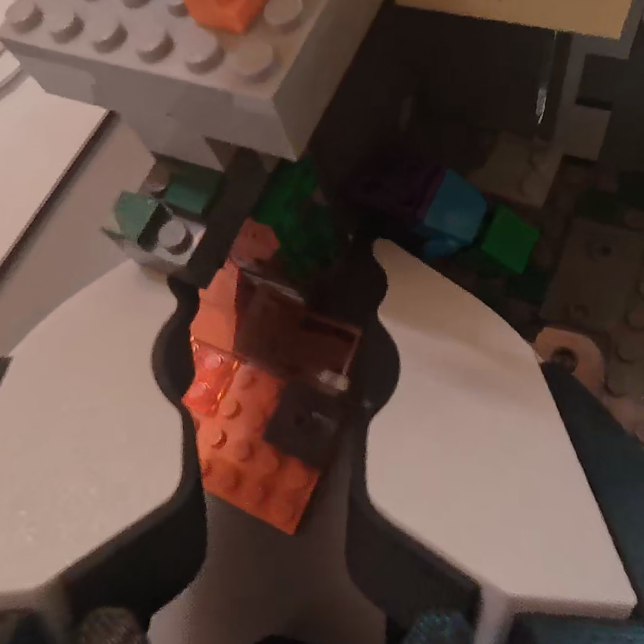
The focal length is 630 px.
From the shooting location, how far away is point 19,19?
0.256 feet

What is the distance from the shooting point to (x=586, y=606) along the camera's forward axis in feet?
0.21

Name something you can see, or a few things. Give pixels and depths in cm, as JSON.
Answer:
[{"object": "grey studded platform", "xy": [184, 61], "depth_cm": 7.2}]

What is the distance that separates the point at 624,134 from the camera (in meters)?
0.14

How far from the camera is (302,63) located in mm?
73

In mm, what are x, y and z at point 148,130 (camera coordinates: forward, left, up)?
(90, 26, 29)

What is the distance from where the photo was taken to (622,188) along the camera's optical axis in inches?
6.10

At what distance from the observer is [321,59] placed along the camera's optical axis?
3.02 inches

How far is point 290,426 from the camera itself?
0.493ft

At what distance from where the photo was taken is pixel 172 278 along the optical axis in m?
0.11
